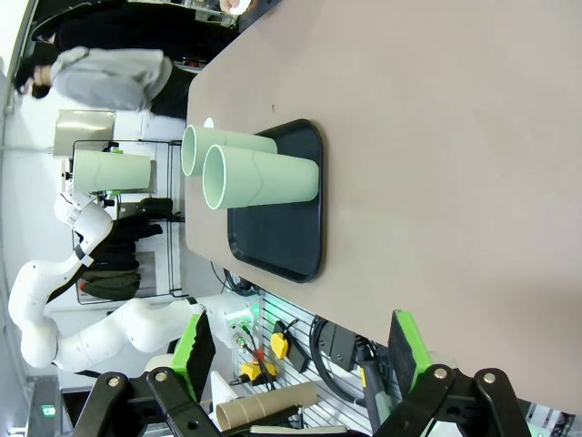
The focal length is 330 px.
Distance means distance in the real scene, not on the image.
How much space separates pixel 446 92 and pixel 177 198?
4236 millimetres

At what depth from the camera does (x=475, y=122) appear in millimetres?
287

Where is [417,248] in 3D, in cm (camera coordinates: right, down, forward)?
(14.2, 2.3, 35.7)

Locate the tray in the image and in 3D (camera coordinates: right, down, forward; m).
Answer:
(282,247), at (-0.019, 0.033, 0.592)

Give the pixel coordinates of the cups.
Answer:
(260, 182)

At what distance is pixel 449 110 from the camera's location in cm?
31.0

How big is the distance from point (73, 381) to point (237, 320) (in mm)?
4170

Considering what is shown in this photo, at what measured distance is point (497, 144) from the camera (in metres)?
0.269

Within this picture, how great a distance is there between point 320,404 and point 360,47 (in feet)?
2.577

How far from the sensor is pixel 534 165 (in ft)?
0.784

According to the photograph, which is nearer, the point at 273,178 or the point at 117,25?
the point at 273,178

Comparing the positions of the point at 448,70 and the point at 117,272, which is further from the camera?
the point at 117,272

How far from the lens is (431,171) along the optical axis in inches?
13.27

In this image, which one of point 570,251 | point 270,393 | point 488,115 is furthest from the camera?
point 270,393

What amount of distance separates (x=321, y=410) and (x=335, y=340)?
0.234 metres

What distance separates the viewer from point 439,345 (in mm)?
330

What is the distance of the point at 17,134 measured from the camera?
2825 mm

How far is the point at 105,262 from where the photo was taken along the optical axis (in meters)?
3.494

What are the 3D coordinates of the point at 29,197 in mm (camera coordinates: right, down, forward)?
(-3166, -384, 3050)
